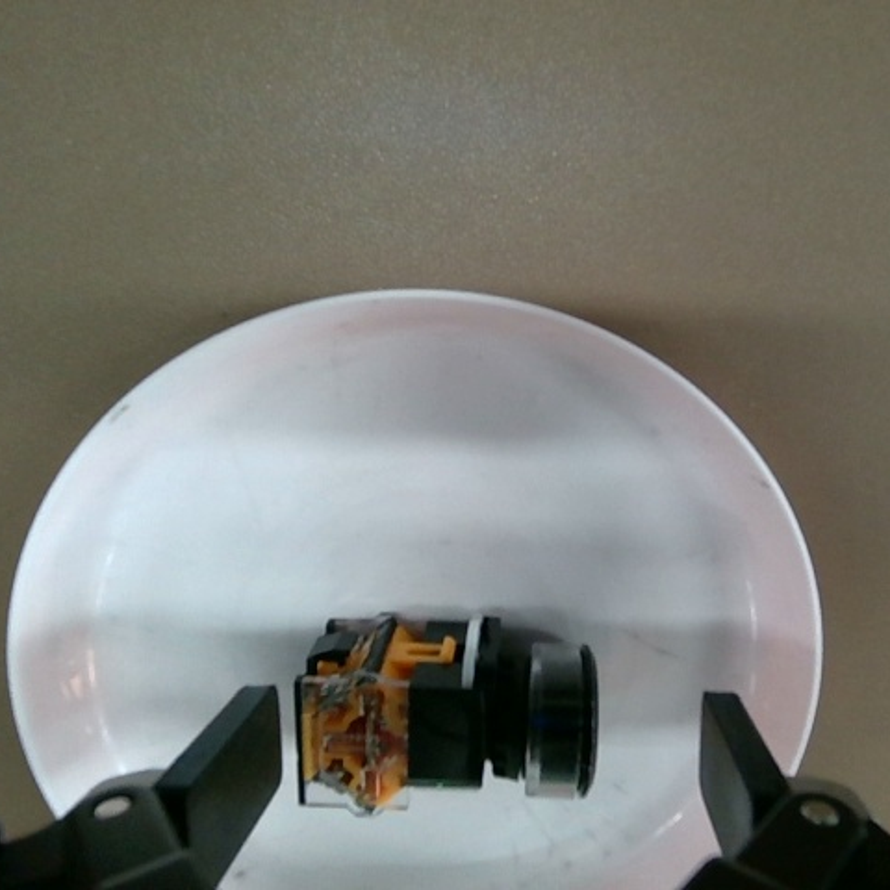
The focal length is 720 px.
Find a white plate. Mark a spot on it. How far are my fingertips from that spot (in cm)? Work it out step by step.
Where the fingertips would meet: at (496, 709), depth: about 16.4 cm
White plate: at (421, 453), depth: about 16.9 cm
Forward = object depth - fingertip depth = 16.9 - 16.4 = 0.5 cm
Right of the fingertips: about -1.8 cm
Down from the fingertips: about -5.9 cm
Total distance = sqrt(forward^2 + right^2 + down^2) = sqrt(0.5^2 + (-1.8)^2 + (-5.9)^2) = 6.2 cm
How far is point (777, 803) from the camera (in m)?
0.111
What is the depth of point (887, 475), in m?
0.181
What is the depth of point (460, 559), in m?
0.178
